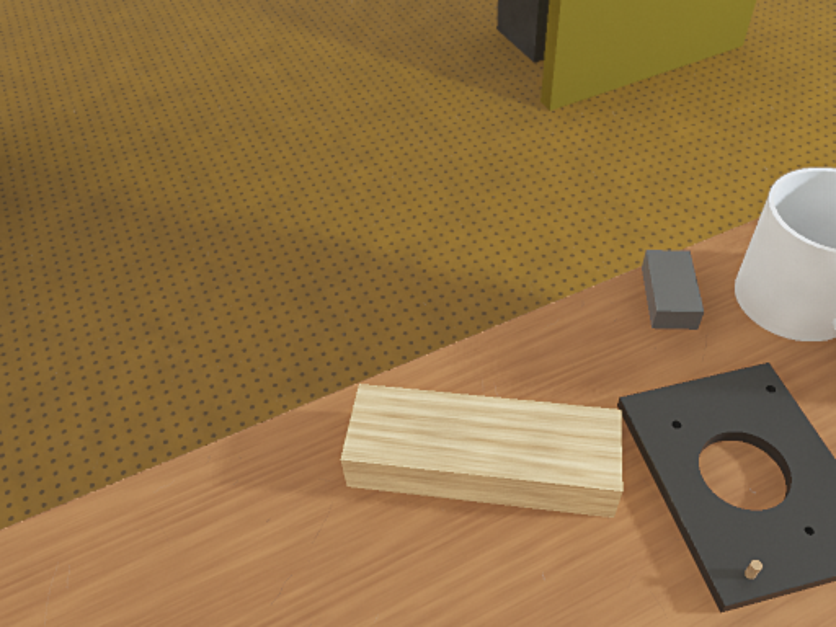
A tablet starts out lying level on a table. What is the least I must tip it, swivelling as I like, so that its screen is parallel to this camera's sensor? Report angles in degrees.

about 41 degrees

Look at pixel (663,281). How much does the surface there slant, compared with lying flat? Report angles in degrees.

about 0 degrees

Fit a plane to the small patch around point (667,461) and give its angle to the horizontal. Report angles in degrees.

about 0 degrees

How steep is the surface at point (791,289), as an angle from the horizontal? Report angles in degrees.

about 90 degrees

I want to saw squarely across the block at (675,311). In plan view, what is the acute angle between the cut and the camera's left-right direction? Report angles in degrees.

about 7 degrees

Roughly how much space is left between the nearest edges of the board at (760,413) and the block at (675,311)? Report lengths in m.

about 0.04 meters

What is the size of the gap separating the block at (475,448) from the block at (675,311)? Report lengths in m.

about 0.10 meters

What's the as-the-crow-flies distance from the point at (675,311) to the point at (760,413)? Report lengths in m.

about 0.09 meters

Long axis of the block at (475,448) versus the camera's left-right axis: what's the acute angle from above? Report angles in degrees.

about 9 degrees

